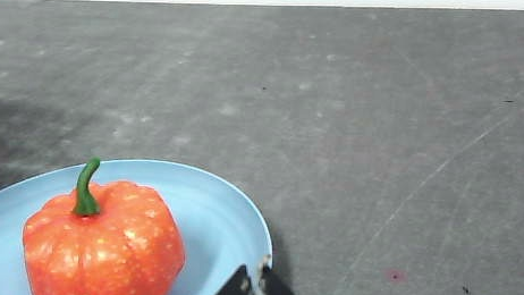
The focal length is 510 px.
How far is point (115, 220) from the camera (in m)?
0.253
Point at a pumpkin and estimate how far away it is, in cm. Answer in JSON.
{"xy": [103, 255], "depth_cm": 23.8}
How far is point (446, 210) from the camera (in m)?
0.337
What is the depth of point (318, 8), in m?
0.727
